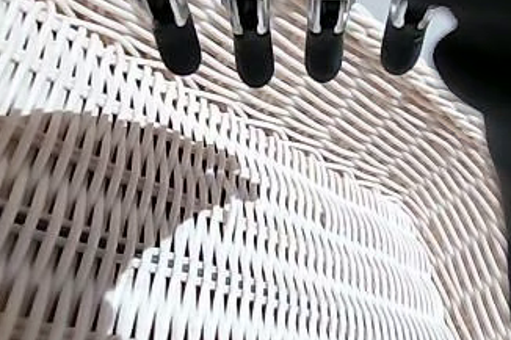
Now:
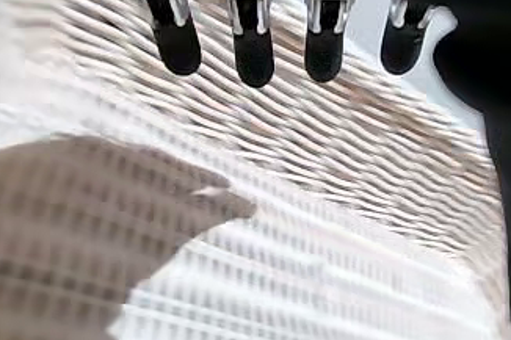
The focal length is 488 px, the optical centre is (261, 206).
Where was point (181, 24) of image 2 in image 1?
on the gripper
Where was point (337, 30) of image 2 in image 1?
on the gripper
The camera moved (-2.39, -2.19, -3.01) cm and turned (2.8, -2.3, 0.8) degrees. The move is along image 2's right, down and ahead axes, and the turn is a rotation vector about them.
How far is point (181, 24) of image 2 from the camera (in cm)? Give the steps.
Same point in image 1: it moves with the camera, so can't triangulate
Depth by eye ≈ 13.6 cm
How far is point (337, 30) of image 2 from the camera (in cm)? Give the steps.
Same point in image 1: it moves with the camera, so can't triangulate
Depth by eye ≈ 14.9 cm
